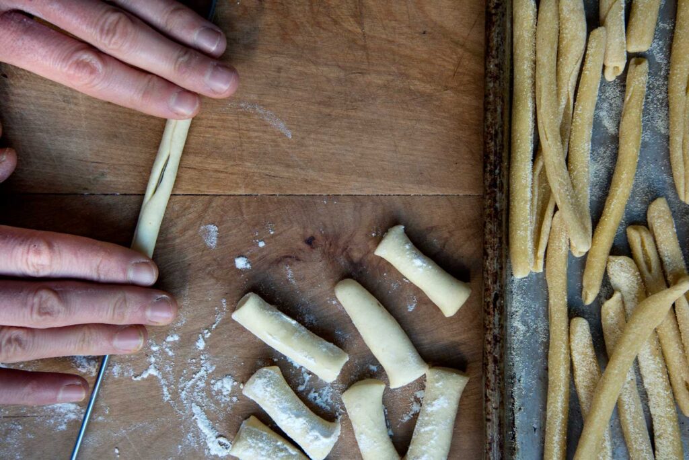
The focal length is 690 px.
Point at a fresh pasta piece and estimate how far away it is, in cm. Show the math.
Position in the image: (619, 179)
Endpoints: (587, 304), (646, 60)
Size in the image = sqrt((646 - 587)**2 + (304 - 60)**2) = 251 px
Actual size ~ 11.3 cm
Depth = focal length * actual size / size in the image = 690 * 11.3 / 251 = 31.1 cm
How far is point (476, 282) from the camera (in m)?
0.33
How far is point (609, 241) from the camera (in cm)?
31.3
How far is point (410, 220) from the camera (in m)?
0.33
